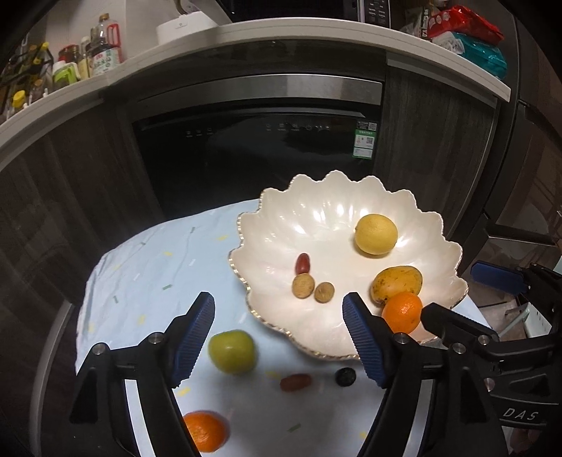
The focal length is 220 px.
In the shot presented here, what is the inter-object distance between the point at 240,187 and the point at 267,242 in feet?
0.963

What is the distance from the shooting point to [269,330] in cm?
22.7

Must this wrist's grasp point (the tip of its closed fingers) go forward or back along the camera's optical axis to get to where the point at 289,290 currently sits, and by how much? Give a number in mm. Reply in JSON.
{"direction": "forward", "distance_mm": 123}

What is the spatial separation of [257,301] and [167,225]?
26.1 centimetres

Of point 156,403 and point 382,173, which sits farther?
point 382,173

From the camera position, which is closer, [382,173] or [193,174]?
[382,173]

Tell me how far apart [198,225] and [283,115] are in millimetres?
273

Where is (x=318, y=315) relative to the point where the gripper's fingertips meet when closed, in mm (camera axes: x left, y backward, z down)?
(-45, -98, 51)

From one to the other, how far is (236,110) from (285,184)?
21.1 cm

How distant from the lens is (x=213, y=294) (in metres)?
0.262

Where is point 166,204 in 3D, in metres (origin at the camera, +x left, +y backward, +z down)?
(0.347, -0.600, -0.107)

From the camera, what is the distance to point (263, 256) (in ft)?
0.876

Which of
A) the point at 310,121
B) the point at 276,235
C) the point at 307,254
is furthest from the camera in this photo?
the point at 310,121

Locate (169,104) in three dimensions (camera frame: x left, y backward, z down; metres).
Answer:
(0.247, -0.375, -0.306)

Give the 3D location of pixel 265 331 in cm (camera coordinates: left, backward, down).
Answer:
(1.4, -22.7, 10.4)

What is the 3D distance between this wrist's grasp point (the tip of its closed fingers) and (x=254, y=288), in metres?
0.087

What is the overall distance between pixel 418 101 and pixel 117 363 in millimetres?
542

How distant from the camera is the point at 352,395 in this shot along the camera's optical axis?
167 mm

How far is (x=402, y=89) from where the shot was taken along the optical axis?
0.298 m

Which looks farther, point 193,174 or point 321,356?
point 193,174

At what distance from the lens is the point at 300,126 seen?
15.76 inches

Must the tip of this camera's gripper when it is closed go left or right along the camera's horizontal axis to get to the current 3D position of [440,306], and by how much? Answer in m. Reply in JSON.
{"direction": "right", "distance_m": 0.093}

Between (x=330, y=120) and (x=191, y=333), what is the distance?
43.3 centimetres

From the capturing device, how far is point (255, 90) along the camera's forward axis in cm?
35.1

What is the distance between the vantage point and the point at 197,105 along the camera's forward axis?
37.9 cm

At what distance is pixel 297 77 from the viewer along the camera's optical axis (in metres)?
0.323

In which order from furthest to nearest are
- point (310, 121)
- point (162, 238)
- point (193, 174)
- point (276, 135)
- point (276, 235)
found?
point (193, 174) → point (276, 135) → point (310, 121) → point (162, 238) → point (276, 235)
